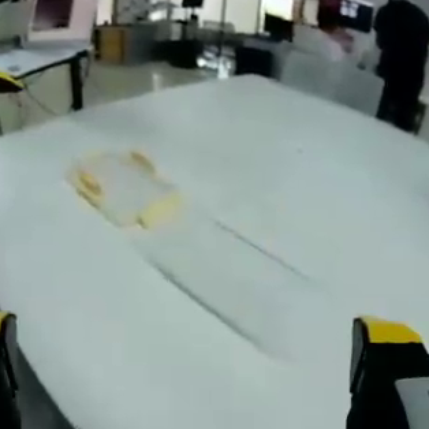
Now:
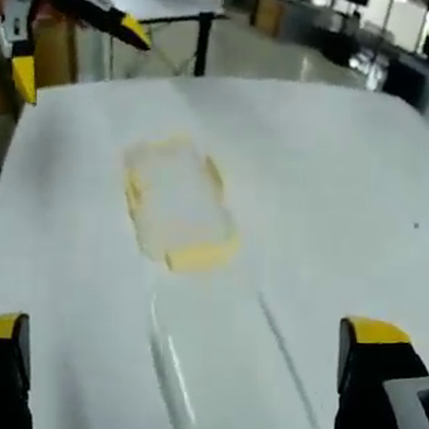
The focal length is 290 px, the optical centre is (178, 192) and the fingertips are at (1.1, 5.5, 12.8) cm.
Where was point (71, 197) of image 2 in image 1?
[39, 212]
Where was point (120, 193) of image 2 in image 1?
[76, 198]
